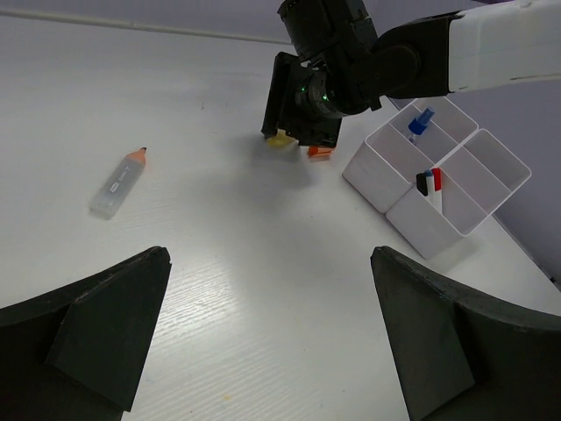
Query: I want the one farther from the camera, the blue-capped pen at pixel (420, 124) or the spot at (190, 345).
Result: the blue-capped pen at pixel (420, 124)
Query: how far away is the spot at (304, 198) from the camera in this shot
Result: 466 mm
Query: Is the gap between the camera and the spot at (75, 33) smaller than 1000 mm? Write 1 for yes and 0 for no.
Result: 1
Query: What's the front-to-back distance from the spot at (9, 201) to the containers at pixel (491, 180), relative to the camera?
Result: 165 mm
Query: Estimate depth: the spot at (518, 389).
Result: 61 mm
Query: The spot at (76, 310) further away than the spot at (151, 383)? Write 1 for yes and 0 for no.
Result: 0
